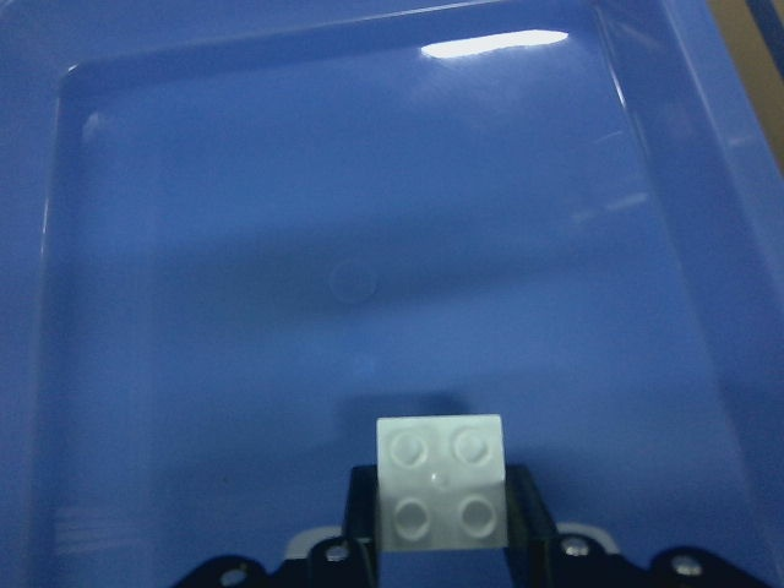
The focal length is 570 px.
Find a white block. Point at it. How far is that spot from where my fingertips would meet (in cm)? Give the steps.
Where the fingertips would meet: pixel (439, 499), depth ≈ 16.0 cm
White block: pixel (441, 482), depth ≈ 14.0 cm
Ahead = object depth - fingertip depth = 14.0 - 16.0 = -2.0 cm
Right of the fingertips ≈ -0.1 cm
Down from the fingertips ≈ -1.2 cm
Distance = √(ahead² + right² + down²) = √((-2.0)² + (-0.1)² + (-1.2)²) = 2.3 cm
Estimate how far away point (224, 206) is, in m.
0.205
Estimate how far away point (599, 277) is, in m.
0.187
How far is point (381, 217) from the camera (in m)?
0.199
